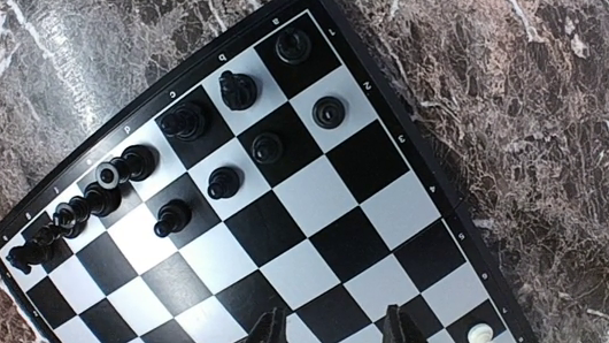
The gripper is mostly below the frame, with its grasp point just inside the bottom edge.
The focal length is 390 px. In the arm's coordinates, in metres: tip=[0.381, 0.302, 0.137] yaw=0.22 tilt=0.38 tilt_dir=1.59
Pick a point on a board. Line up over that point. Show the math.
Board: pixel (342, 229)
Where the gripper would land: (319, 218)
Error right in the image ≈ 0.012 m
Error up in the image ≈ -0.007 m
Image right, in the arm's axes = (cos(yaw), sin(yaw)) = (cos(0.22), sin(0.22)) = (0.976, 0.218)
Image up, in the arm's axes = (-sin(yaw), cos(yaw)) = (-0.218, 0.976)
Move = error right × image right + error up × image up = 0.012 × (0.976, 0.218) + (-0.007) × (-0.218, 0.976) = (0.013, -0.004) m
New position = tip + move = (0.381, 0.302) + (0.013, -0.004) = (0.394, 0.298) m
Distance to move = √(0.013² + (-0.004)²) = 0.014 m
Lined up to begin with (within 0.02 m)? 0.014 < 0.02, so yes
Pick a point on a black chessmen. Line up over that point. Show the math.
Black chessmen: pixel (136, 162)
Where the gripper would land: (319, 218)
Error right in the image ≈ -0.091 m
Error up in the image ≈ 0.030 m
Image right, in the arm's axes = (cos(yaw), sin(yaw)) = (cos(0.22), sin(0.22)) = (0.976, 0.218)
Image up, in the arm's axes = (-sin(yaw), cos(yaw)) = (-0.218, 0.976)
Move = error right × image right + error up × image up = -0.091 × (0.976, 0.218) + 0.030 × (-0.218, 0.976) = (-0.095, 0.009) m
New position = tip + move = (0.381, 0.302) + (-0.095, 0.009) = (0.286, 0.311) m
Distance to move = √((-0.095)² + 0.009²) = 0.095 m
Lined up to begin with (within 0.02 m)? 0.095 ≥ 0.02, so no
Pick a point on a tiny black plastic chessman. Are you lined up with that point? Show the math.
Tiny black plastic chessman: pixel (185, 123)
Where the gripper would land: (319, 218)
Error right in the image ≈ -0.063 m
Error up in the image ≈ 0.049 m
Image right, in the arm's axes = (cos(yaw), sin(yaw)) = (cos(0.22), sin(0.22)) = (0.976, 0.218)
Image up, in the arm's axes = (-sin(yaw), cos(yaw)) = (-0.218, 0.976)
Move = error right × image right + error up × image up = -0.063 × (0.976, 0.218) + 0.049 × (-0.218, 0.976) = (-0.072, 0.034) m
New position = tip + move = (0.381, 0.302) + (-0.072, 0.034) = (0.309, 0.336) m
Distance to move = √((-0.072)² + 0.034²) = 0.080 m
Lined up (within 0.02 m)? 0.080 ≥ 0.02, so no
